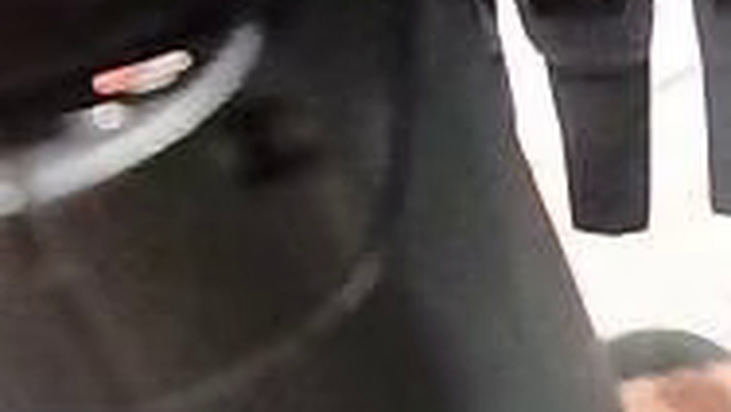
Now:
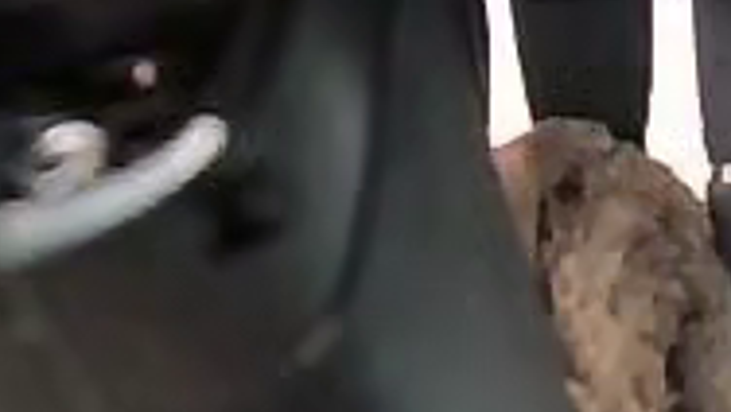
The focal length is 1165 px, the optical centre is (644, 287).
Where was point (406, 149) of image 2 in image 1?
on the gripper
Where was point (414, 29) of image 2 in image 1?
on the gripper
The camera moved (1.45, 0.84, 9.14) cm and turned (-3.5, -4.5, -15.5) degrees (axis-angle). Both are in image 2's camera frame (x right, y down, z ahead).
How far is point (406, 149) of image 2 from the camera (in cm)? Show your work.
In image 1: it moves with the camera, so can't triangulate
Depth by eye ≈ 6.3 cm
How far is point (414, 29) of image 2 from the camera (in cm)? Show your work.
In image 1: it moves with the camera, so can't triangulate
Depth by eye ≈ 6.6 cm
